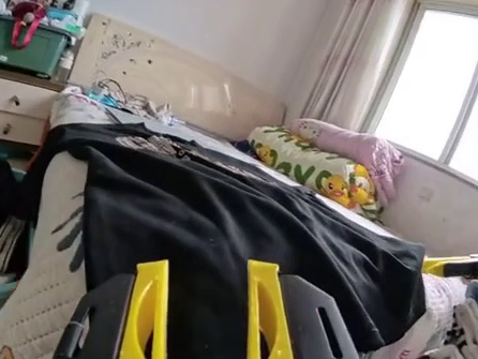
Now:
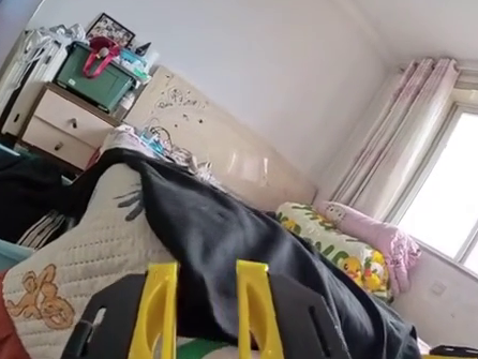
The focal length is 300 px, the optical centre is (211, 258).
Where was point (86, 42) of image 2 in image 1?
[7, 12]
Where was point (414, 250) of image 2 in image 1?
[396, 157]
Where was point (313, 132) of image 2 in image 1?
[271, 49]
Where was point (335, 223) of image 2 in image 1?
[312, 141]
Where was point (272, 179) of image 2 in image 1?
[238, 105]
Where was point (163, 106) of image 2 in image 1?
[106, 56]
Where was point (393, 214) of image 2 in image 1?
[369, 121]
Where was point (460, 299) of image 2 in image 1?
[450, 202]
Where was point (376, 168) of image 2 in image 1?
[344, 77]
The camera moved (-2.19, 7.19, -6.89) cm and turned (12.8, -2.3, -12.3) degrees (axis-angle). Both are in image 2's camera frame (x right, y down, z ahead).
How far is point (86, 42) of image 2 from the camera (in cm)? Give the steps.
Match in image 1: (7, 12)
Lens distortion: too large to triangulate
Depth by eye ≈ 199.1 cm
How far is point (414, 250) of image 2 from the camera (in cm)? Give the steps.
Match in image 1: (396, 157)
Lens distortion: too large to triangulate
Depth by eye ≈ 221.8 cm
